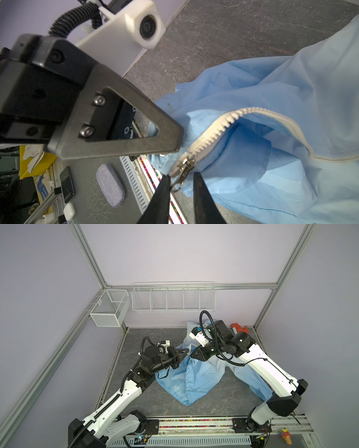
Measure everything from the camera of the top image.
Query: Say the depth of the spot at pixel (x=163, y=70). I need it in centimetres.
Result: ~52.8 centimetres
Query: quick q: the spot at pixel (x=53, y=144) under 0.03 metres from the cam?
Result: no
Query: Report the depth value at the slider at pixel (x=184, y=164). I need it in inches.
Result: ~3.3 inches
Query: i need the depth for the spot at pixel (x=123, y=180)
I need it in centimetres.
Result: ~48.2 centimetres
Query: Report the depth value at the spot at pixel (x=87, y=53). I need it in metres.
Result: ~0.091 metres
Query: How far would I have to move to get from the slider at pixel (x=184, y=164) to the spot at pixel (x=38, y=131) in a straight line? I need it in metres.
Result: ~0.087 metres
